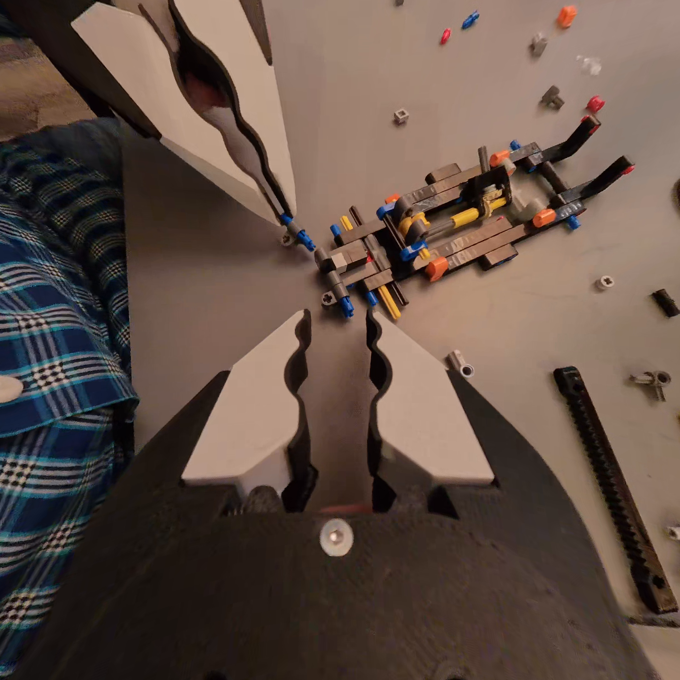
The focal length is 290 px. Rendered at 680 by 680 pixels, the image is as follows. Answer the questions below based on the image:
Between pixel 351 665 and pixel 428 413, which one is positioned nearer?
pixel 351 665

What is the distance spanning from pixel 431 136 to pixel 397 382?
0.675ft

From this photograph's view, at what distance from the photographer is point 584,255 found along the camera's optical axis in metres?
0.174

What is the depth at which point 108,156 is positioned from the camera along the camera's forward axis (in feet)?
0.765

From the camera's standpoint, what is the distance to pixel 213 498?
0.058 metres

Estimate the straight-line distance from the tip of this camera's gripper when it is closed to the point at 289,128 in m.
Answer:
0.160

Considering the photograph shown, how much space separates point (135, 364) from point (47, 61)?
213.7cm

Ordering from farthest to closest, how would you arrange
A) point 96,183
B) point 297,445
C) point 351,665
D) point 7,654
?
point 96,183 > point 7,654 > point 297,445 > point 351,665

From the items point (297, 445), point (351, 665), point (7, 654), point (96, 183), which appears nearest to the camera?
point (351, 665)

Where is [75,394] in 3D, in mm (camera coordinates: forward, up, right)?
(106, -20, -99)

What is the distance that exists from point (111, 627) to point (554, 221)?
0.237 m

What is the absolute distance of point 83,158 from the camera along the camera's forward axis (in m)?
0.224

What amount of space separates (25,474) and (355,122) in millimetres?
266

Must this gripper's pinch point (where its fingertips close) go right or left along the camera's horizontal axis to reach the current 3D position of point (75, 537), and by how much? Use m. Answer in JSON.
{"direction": "left", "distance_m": 0.106}

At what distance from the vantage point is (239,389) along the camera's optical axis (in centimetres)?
8.5

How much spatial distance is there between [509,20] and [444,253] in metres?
0.250

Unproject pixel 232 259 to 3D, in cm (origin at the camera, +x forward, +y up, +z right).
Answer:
(18.0, 5.1, -6.8)

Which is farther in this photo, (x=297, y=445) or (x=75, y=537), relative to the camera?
(x=75, y=537)

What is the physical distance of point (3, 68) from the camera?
1.304 metres

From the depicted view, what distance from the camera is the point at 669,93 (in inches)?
8.39

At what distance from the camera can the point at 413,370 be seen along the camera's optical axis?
93 mm

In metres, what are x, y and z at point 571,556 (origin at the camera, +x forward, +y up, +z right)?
(0.051, -0.038, 0.041)

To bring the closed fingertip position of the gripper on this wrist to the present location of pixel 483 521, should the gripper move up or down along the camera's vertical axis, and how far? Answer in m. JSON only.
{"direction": "down", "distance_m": 0.050}

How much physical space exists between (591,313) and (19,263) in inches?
11.00

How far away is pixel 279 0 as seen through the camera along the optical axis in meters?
0.260

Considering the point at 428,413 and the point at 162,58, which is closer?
the point at 428,413

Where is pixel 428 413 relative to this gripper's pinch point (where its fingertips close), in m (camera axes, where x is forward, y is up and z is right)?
(-0.074, -0.035, 0.024)
